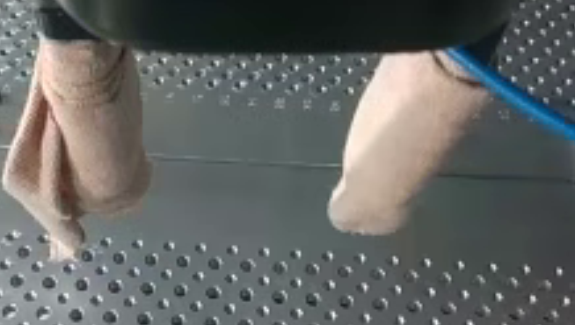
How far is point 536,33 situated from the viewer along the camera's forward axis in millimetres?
644

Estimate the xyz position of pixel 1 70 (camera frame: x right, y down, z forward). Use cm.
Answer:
(-21.2, -6.8, 57.5)

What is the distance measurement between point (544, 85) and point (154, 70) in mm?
287

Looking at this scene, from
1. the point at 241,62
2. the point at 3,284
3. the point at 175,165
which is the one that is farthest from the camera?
the point at 241,62

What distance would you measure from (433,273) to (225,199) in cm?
13.8

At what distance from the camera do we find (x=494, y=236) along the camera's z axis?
0.529 metres

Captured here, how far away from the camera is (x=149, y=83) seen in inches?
22.87

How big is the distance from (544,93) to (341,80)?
0.147 metres

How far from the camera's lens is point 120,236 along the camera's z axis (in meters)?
0.502

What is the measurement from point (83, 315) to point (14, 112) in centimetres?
16.8

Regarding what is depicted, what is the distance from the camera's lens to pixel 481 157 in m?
0.566

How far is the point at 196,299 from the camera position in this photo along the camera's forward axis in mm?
482

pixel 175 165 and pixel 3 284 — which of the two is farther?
pixel 175 165

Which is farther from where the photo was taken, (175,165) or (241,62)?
(241,62)

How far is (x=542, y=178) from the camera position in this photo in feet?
1.838

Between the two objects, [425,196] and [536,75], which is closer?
[425,196]

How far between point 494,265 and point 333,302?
0.105 metres

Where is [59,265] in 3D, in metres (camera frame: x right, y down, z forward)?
(-0.140, 0.064, 0.486)

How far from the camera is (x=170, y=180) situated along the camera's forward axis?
0.530m

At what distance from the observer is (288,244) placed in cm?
51.1

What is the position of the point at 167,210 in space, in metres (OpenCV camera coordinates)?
(-0.078, 0.031, 0.517)

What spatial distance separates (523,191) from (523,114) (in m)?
0.068

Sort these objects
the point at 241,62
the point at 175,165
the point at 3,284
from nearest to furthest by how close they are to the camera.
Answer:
the point at 3,284 → the point at 175,165 → the point at 241,62
